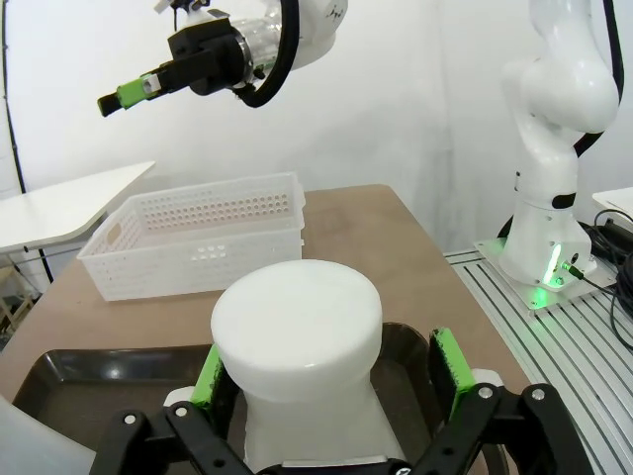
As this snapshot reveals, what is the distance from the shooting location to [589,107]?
1.263ft

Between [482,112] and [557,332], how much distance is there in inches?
42.46

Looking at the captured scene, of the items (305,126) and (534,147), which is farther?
(305,126)

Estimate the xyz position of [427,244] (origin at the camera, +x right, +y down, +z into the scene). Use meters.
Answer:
(0.150, 0.004, 0.467)

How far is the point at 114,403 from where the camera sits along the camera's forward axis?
0.265 meters

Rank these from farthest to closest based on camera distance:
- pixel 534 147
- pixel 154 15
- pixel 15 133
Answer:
pixel 15 133
pixel 154 15
pixel 534 147

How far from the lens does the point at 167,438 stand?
0.296 ft

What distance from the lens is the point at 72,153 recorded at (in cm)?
120.7

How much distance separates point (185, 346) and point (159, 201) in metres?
0.334

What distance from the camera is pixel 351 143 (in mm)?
1321

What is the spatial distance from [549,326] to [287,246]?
46.0 centimetres

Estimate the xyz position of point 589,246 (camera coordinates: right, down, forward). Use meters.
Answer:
(0.557, 0.010, 0.580)

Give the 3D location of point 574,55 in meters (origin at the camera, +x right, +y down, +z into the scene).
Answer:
(0.377, -0.272, 0.375)

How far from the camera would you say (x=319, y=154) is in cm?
132.6

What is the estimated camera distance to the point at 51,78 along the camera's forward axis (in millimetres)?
1054

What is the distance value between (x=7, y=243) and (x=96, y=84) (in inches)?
29.49

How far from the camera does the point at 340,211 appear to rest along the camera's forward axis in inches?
22.91

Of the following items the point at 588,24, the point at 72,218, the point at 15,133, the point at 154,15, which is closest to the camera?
the point at 588,24

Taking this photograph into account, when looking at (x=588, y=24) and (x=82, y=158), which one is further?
(x=82, y=158)

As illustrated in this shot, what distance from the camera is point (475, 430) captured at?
0.078m

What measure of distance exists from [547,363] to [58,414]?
2.038 ft

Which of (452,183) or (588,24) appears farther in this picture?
(452,183)

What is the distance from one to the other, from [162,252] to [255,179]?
22.3 cm
